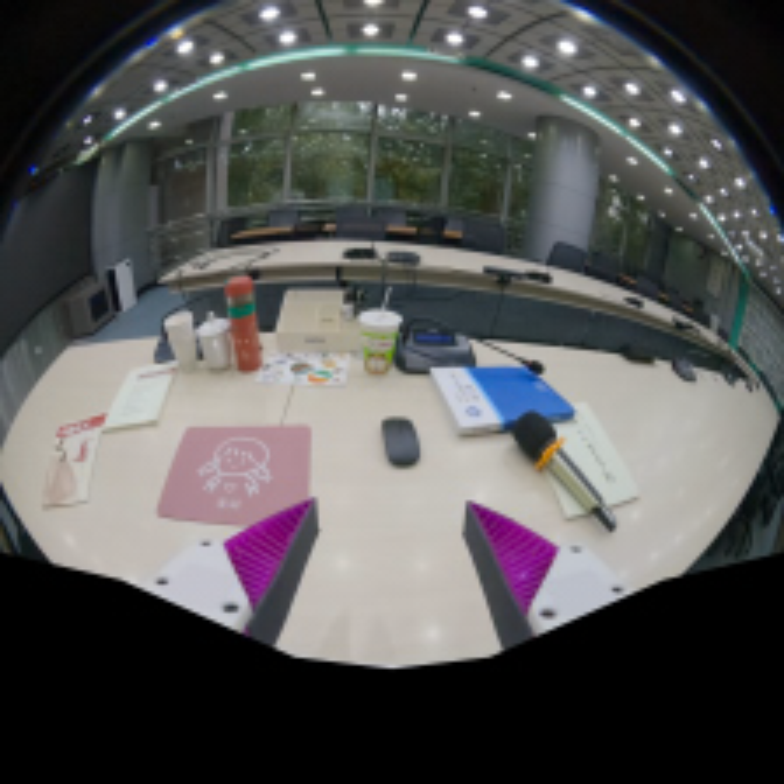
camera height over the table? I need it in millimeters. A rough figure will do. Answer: 388 mm.
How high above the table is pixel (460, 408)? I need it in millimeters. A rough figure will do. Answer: 23 mm.
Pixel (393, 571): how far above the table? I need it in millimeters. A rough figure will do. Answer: 0 mm.
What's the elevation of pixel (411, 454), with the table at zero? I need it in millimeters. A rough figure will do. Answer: 19 mm.
